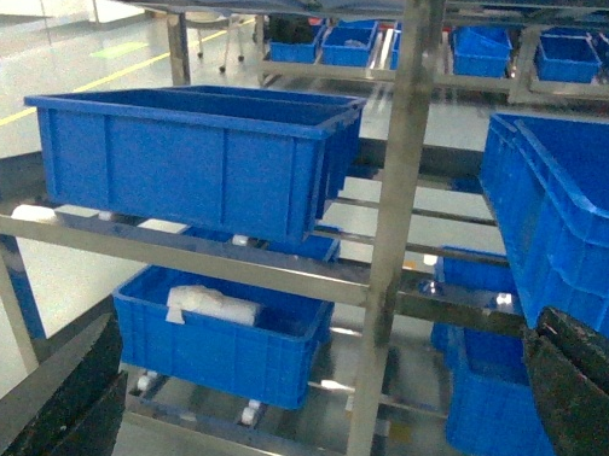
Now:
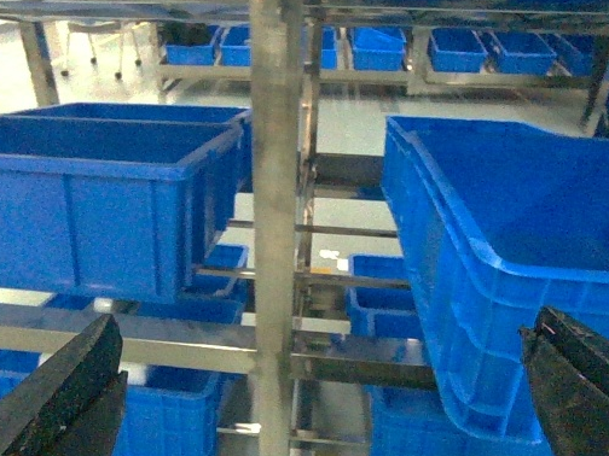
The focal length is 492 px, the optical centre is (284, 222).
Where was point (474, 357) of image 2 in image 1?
[565, 293]
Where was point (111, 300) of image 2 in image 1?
[246, 238]
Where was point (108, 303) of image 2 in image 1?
[243, 240]
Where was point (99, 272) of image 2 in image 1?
[241, 211]
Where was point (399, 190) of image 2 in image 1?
[499, 175]
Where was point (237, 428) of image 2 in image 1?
[322, 384]
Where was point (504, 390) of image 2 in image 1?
[589, 322]
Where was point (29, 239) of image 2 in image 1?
[189, 181]
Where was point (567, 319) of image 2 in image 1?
on the gripper
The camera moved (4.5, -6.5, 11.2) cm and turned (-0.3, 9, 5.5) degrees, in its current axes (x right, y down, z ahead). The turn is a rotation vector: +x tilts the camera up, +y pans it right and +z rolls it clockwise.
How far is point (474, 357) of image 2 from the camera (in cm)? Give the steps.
In image 1: (565, 293)
Lens distortion: small
With the camera's turn undone = (565, 293) rotated by (0.3, -9, -5.5) degrees = (475, 264)
Parallax in y = 264 - 357 = -93 px
Pixels from centre = 264 - 222 = 42 px
Depth = (focal length · move down - pixels from centre · move ahead) / parallax = (492 · (-6.5) - 42 · 11.2) / (-93) = (-3198 - 470.4) / (-93) = -3668.4 / (-93) = 39.4 cm
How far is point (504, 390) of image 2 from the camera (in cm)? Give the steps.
In image 1: (589, 322)
Lens distortion: small
With the camera's turn undone = (589, 322) rotated by (0.3, -9, -5.5) degrees = (498, 288)
Parallax in y = 288 - 390 = -102 px
Pixels from centre = 288 - 222 = 66 px
Depth = (focal length · move down - pixels from centre · move ahead) / parallax = (492 · (-6.5) - 66 · 11.2) / (-102) = (-3198 - 739.2) / (-102) = -3937.2 / (-102) = 38.6 cm
